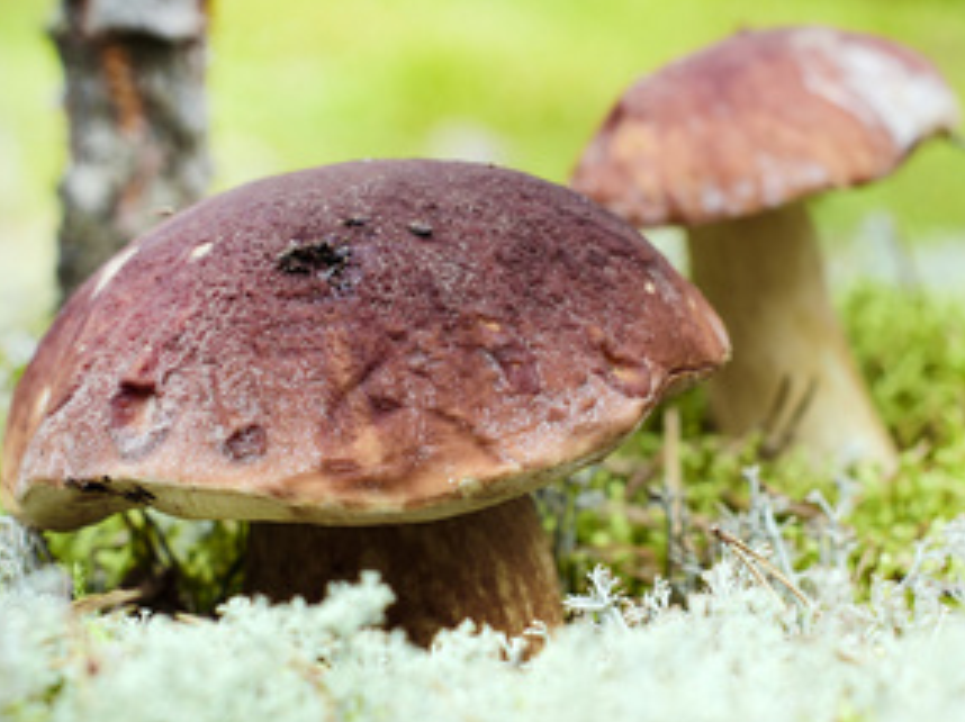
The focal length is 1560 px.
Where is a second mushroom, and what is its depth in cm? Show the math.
Location: (757, 210)
Edge pixels: (757, 32), (791, 443)
Size in pixels = sqrt((791 - 757)^2 + (443 - 32)^2) = 412 px
True size: about 9.4 cm
Distance = focal length * true size / size in pixels = 1560 * 9.4 / 412 = 35.6 cm
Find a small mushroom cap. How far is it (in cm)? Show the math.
Location: (352, 352)
Edge pixels: (15, 413), (696, 291)
Size in pixels = sqrt((696 - 15)^2 + (413 - 291)^2) = 692 px
True size: about 11.0 cm
Distance = focal length * true size / size in pixels = 1560 * 11.0 / 692 = 24.8 cm
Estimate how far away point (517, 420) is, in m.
0.241
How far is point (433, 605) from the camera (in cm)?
27.3
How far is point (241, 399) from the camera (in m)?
0.239
